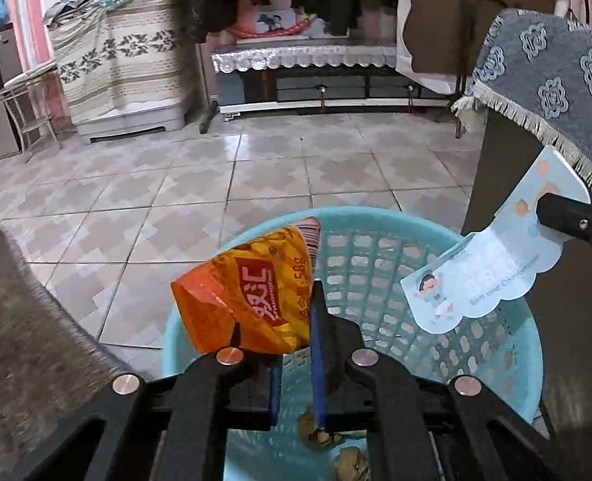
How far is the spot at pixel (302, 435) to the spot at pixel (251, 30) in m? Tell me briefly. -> Somewhere around 2.094m.
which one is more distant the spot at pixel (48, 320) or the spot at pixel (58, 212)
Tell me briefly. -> The spot at pixel (58, 212) is further away.
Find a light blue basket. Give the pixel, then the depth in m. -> (506, 386), 0.186m
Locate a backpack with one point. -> I can't answer that: there isn't a backpack in the photo.
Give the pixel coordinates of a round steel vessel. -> No round steel vessel in view, so I can't say.
